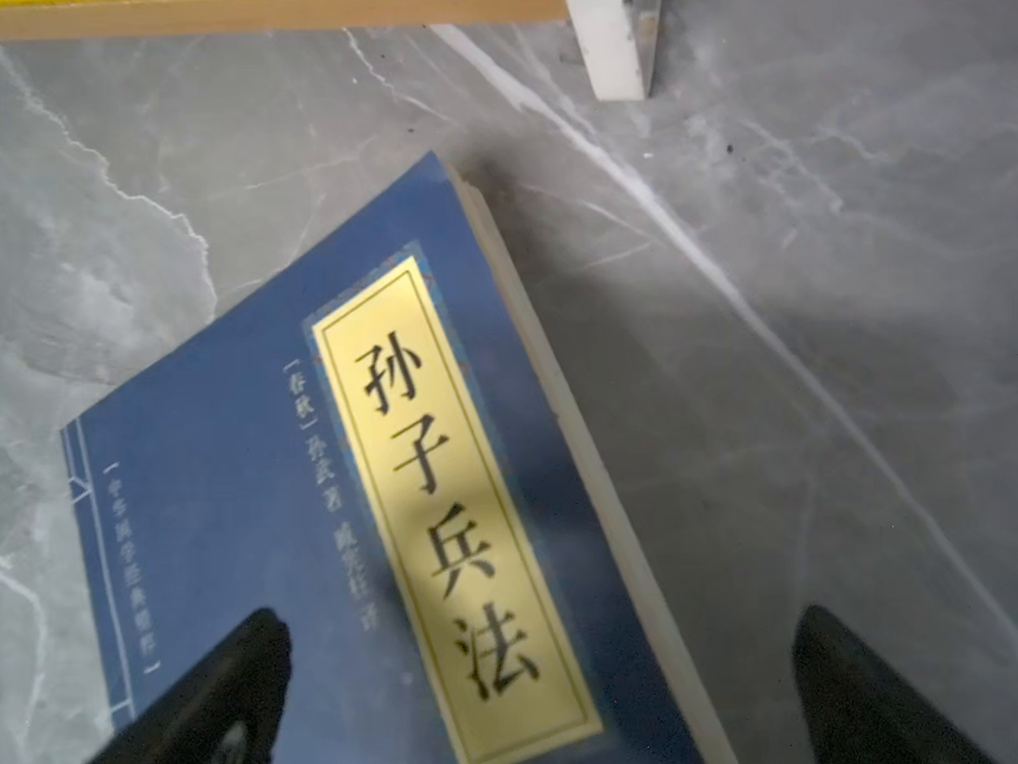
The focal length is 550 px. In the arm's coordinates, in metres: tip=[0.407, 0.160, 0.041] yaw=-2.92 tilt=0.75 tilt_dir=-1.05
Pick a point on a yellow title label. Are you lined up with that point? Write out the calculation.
Yellow title label: at (451, 511)
Going straight down, the gripper lands at: (537, 623)
Gap right in the picture ≈ -0.017 m
Gap up in the picture ≈ 0.018 m
Picture right, in the arm's axes = (cos(yaw), sin(yaw)) = (cos(-2.92), sin(-2.92)) = (-0.976, -0.220)
Picture up, in the arm's axes = (-sin(yaw), cos(yaw)) = (0.220, -0.976)
Move = gap right × picture right + gap up × picture up = -0.017 × (-0.976, -0.220) + 0.018 × (0.220, -0.976) = (0.021, -0.014) m
New position = tip + move = (0.407, 0.160) + (0.021, -0.014) = (0.428, 0.146) m
Distance to move = √(0.021² + (-0.014)²) = 0.025 m
Lined up (within 0.02 m)? 0.025 ≥ 0.02, so no
